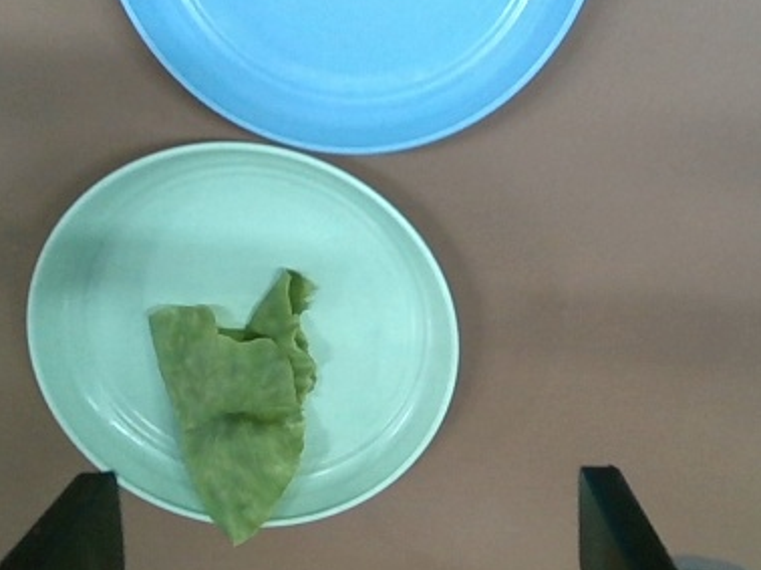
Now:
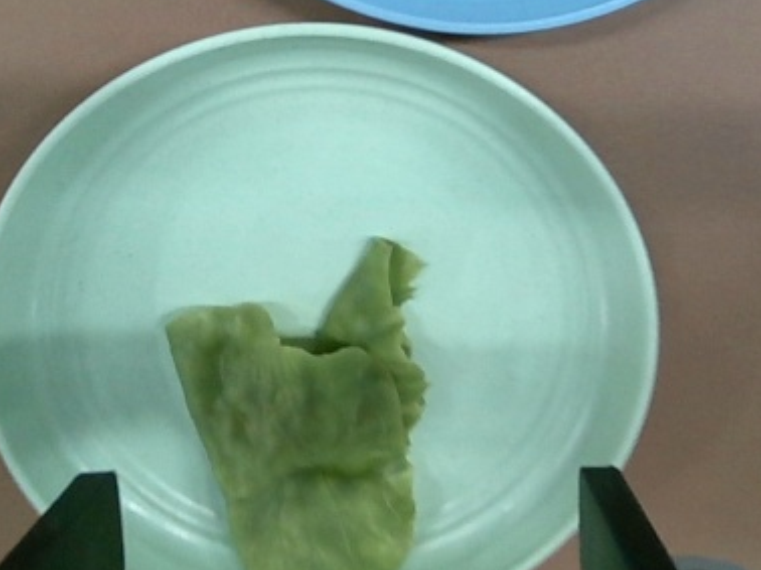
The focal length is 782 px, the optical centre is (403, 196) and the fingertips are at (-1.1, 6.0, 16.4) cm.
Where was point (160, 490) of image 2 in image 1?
[141, 422]
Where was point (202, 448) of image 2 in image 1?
[167, 396]
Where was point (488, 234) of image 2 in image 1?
[358, 270]
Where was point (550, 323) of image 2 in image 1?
[399, 329]
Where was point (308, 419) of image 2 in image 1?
[232, 382]
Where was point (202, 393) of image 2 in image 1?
[169, 361]
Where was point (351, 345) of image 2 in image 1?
[265, 336]
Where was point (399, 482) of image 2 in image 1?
[295, 428]
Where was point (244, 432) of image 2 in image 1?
[193, 387]
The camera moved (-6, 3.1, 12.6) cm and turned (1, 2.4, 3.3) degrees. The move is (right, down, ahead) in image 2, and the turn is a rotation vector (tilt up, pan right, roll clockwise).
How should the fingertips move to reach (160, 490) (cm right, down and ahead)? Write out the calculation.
Match in image 1: (141, 422)
Lens distortion: small
Without the rotation = (141, 422) rotated by (-1, -2.4, -3.3) degrees = (117, 456)
Parallax in x = 117 - 160 = -43 px
Pixels from centre = 117 - 403 = -286 px
Depth = (focal length × move right - pixels from centre × move ahead) / parallax = (782 × (-6) - (-286) × 12.6) / (-43) = (-4692 - (-3603.6)) / (-43) = -1088.4 / (-43) = 25.3 cm
Right of the camera = (x - centre x) × depth / focal length = (160 - 403) × 25.3 / 782 = -7.9 cm
Down from the camera = (y - centre y) × depth / focal length = (490 - 196) × 25.3 / 782 = 9.5 cm
From the fingertips = (right, down, depth) - fingertips = (-7.9, 9.5, 25.3) - (-1.1, 6.0, 16.4) = (-6.8, 3.5, 8.9) cm
Would the fingertips close on that exact spot? no
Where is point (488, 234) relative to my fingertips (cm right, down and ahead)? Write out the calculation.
Match in image 1: (358, 270)
Lens distortion: small
Without the rotation = (358, 270) rotated by (-1, -2.4, -3.3) degrees = (330, 287)
Parallax in x = 330 - 488 = -158 px
Pixels from centre = 330 - 403 = -73 px
Depth = (focal length × move right - pixels from centre × move ahead) / parallax = (782 × (-6) - (-73) × 12.6) / (-158) = (-4692 - (-919.8)) / (-158) = -3772.2 / (-158) = 23.9 cm
Right of the camera = (x - centre x) × depth / focal length = (488 - 403) × 23.9 / 782 = 2.6 cm
Down from the camera = (y - centre y) × depth / focal length = (234 - 196) × 23.9 / 782 = 1.2 cm
From the fingertips = (right, down, depth) - fingertips = (2.6, 1.2, 23.9) - (-1.1, 6.0, 16.4) = (3.7, -4.8, 7.5) cm
Would the fingertips close on that exact spot? no
